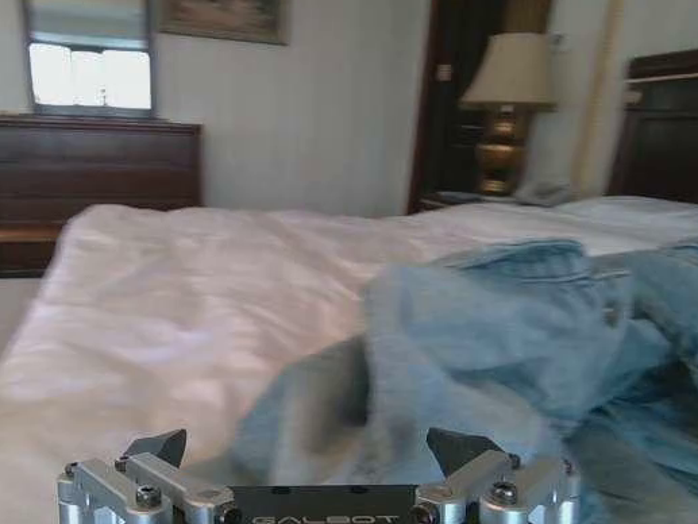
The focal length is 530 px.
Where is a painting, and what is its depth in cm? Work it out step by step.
Location: (249, 14)
Edge pixels: (163, 10), (285, 15)
Span in pixels = sqrt((285 - 163)**2 + (15 - 10)**2) = 122 px
Real span ~ 74.8 cm
Depth = focal length * real span / span in pixels = 530 * 74.8 / 122 = 325.0 cm
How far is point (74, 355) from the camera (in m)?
0.540
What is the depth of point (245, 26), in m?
3.246
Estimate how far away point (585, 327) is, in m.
0.303
